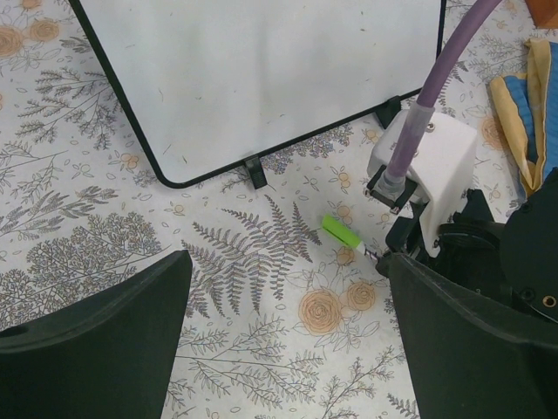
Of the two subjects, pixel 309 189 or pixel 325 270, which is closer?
pixel 325 270

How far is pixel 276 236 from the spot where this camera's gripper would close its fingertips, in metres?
0.202

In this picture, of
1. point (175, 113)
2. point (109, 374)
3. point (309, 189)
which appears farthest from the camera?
point (309, 189)

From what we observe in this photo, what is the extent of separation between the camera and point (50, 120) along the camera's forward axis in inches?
14.34

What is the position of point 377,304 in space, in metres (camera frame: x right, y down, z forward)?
(0.091, 0.087, 0.340)

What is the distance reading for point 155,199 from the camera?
35.0cm

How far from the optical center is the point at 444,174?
0.194 metres

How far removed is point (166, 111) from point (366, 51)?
181 mm

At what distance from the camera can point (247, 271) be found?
33.8 cm

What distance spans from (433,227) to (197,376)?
0.223 metres

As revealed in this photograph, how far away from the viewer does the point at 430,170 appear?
194 millimetres

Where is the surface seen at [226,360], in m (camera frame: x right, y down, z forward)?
(-0.044, 0.126, 0.313)

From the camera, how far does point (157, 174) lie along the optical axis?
1.043ft

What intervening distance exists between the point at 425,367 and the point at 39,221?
0.341 metres

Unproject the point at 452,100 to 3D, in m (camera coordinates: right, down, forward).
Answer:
(0.199, -0.125, 0.421)

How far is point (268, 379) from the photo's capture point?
0.312m

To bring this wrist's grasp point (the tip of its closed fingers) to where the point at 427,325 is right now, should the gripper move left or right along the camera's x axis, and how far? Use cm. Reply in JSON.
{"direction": "right", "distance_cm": 3.8}

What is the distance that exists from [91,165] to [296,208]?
0.194m

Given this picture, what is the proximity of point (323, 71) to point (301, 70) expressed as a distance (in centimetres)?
2.1

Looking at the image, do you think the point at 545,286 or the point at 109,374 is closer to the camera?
the point at 109,374

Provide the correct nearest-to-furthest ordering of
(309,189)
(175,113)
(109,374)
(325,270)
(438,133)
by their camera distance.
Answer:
(109,374) < (438,133) < (175,113) < (325,270) < (309,189)

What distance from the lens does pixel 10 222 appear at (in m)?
0.331

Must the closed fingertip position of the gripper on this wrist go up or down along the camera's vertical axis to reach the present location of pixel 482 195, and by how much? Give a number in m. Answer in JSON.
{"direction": "up", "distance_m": 0.029}

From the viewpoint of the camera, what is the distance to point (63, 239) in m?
0.331

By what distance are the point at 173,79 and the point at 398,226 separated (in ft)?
0.630

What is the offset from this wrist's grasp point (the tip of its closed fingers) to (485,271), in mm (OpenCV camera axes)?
(114, 15, 61)

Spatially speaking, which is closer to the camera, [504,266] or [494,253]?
[504,266]
